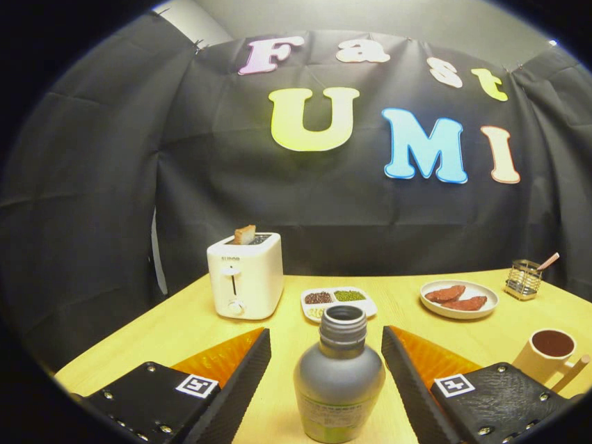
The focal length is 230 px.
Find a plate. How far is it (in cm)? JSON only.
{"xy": [314, 310], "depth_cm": 43.8}
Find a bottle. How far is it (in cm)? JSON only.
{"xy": [339, 370], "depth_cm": 10.8}
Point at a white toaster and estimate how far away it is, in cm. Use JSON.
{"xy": [243, 264], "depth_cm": 36.1}
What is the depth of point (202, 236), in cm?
70.1
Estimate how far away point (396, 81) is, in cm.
65.8
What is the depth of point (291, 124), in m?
0.655
